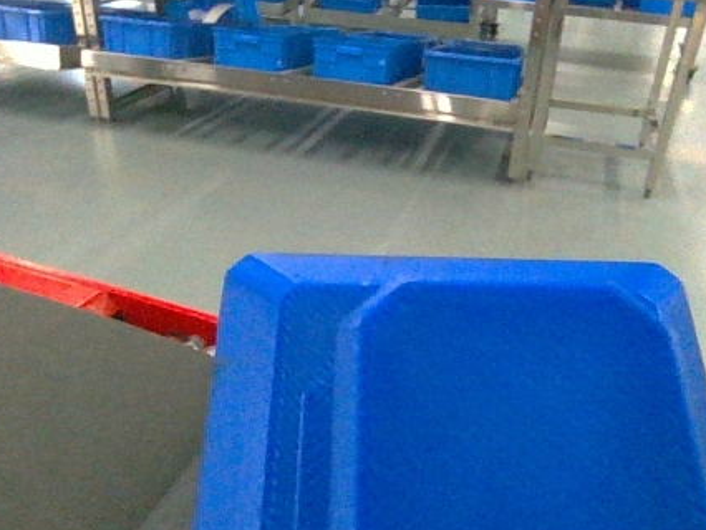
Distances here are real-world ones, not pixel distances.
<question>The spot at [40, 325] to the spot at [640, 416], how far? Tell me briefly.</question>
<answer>47.3 cm or so.</answer>
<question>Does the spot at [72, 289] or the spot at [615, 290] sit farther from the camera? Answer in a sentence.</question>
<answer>The more distant is the spot at [72, 289].</answer>
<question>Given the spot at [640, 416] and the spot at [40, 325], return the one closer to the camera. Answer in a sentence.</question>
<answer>Pretty sure it's the spot at [640, 416].</answer>
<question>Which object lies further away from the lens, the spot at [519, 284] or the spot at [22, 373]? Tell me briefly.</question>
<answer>Looks like the spot at [22, 373].</answer>
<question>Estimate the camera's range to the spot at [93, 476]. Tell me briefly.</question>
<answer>About 35.6 cm.</answer>
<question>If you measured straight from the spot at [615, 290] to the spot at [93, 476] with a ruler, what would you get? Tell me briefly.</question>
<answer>35.2 cm</answer>
